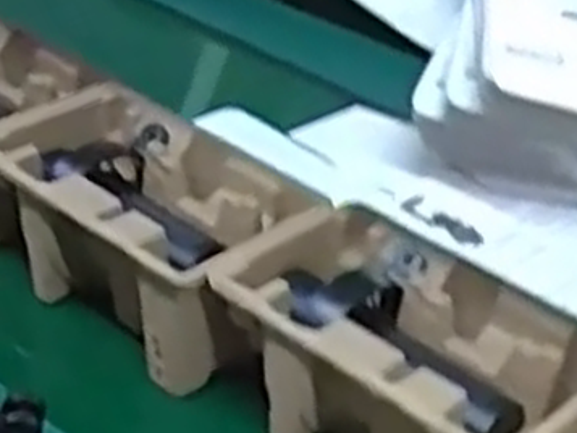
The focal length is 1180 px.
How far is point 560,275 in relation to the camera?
0.922 meters

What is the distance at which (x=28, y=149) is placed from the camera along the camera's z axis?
2.669 feet

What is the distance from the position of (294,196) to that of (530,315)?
0.181 m

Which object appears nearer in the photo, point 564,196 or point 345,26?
point 564,196

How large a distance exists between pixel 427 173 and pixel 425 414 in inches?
16.79

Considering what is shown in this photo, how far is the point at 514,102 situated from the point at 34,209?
41.8 cm

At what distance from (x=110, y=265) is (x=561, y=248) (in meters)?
0.365

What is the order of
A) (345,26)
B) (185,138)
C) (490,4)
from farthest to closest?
(345,26) > (490,4) > (185,138)

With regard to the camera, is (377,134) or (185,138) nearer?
(185,138)

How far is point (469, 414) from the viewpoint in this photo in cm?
64.9

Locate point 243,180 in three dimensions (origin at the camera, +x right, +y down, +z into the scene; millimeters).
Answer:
(-32, -25, 828)

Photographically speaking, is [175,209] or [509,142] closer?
[175,209]

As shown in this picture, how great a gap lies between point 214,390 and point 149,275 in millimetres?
103

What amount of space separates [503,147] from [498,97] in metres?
0.042

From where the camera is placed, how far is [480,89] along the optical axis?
1013 mm

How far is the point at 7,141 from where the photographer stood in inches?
32.85

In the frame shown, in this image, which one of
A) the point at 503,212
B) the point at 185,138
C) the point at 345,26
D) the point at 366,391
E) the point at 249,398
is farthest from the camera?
the point at 345,26

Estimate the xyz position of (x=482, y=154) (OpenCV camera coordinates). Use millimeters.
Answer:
(164, -52, 1009)

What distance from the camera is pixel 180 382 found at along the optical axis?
2.567 feet

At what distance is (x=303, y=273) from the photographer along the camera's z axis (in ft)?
2.464

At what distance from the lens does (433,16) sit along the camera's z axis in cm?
136.3

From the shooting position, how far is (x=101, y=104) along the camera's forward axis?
87.4 centimetres

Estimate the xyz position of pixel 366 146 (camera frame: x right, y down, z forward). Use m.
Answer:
(0.068, -0.061, 1.049)
